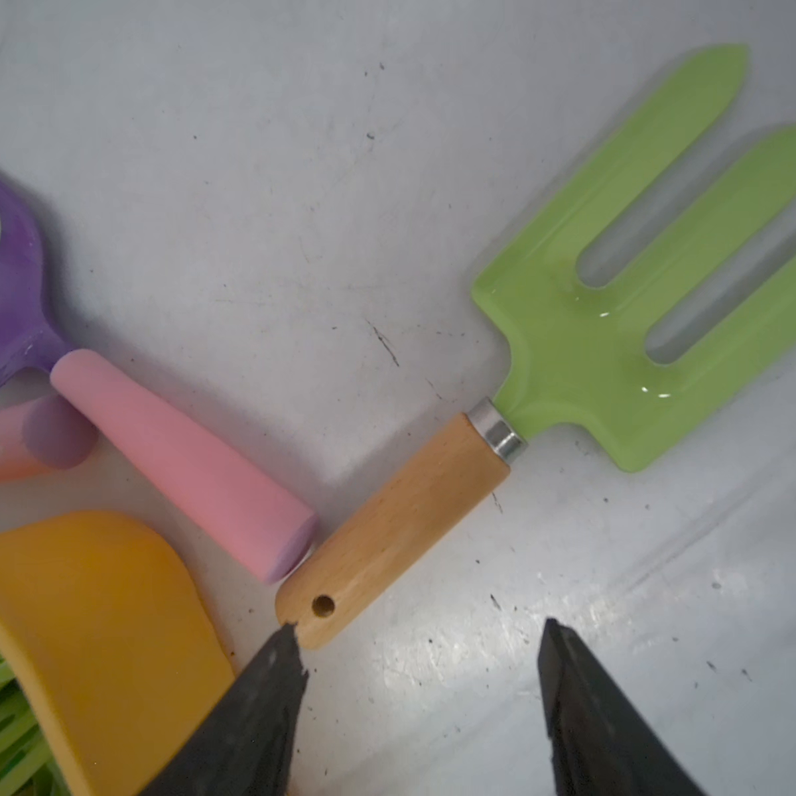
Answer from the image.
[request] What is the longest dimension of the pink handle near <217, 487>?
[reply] It comes to about 0.106 m.
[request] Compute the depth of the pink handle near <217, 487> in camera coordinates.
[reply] Roughly 0.139 m from the viewpoint.
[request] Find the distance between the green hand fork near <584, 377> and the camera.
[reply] Maybe 0.126 m.
